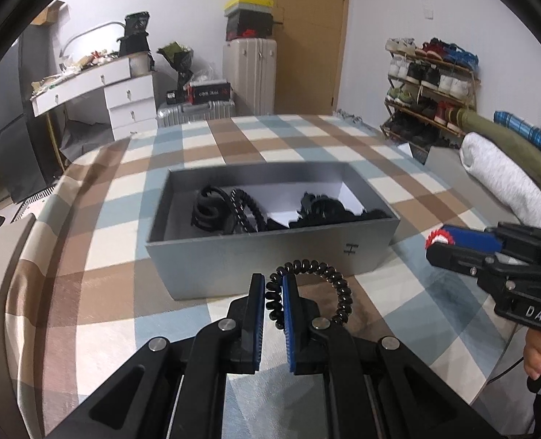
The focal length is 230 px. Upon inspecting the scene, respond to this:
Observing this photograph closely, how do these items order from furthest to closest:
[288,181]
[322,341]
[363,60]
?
1. [363,60]
2. [288,181]
3. [322,341]

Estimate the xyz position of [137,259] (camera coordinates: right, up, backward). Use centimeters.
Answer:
(-12.8, -3.7, -18.7)

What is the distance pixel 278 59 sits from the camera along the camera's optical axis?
1.644 meters

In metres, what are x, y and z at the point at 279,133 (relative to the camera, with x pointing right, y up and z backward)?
(0.018, 0.181, -0.451)

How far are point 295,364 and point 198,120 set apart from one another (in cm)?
132.2

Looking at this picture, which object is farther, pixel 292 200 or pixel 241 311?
pixel 292 200

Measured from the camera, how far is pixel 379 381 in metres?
0.053

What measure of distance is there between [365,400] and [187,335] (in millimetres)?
135

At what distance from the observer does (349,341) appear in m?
0.066

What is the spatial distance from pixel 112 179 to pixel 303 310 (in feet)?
1.174

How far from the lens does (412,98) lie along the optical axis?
1.155 m

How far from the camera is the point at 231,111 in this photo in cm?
120.0

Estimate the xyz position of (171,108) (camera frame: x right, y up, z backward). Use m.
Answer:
(-0.567, 0.639, -1.086)

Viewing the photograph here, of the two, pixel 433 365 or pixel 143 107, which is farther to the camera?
pixel 143 107

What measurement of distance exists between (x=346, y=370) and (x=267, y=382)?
0.302 ft

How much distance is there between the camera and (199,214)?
0.188 m

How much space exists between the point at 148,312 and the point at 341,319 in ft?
0.466

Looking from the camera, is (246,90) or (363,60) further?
(363,60)

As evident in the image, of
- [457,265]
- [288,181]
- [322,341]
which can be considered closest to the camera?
[322,341]

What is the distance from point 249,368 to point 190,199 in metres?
0.166

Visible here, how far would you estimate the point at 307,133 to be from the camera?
1.541 feet

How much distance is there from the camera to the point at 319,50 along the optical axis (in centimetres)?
168.0

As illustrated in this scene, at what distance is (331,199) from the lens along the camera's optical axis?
204 millimetres
